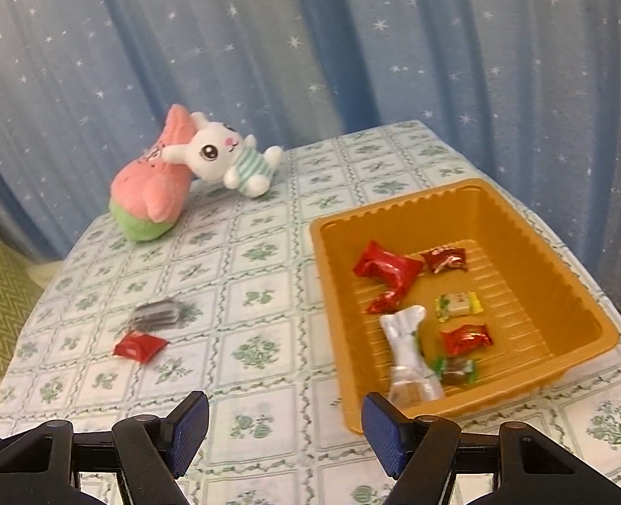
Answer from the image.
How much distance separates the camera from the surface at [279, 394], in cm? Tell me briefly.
The estimated depth of the surface at [279, 394] from the camera is 35.2 cm.
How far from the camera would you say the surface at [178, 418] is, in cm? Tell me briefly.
The range from the camera to the surface at [178, 418] is 9.5 cm.
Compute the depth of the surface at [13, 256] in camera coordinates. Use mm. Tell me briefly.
From the lens, the surface at [13, 256] is about 1205 mm away.
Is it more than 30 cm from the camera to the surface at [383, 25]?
yes
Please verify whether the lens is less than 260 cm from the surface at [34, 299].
yes
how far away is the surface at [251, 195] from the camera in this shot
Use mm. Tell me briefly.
From the viewpoint of this photo, the surface at [251, 195] is 673 mm away.
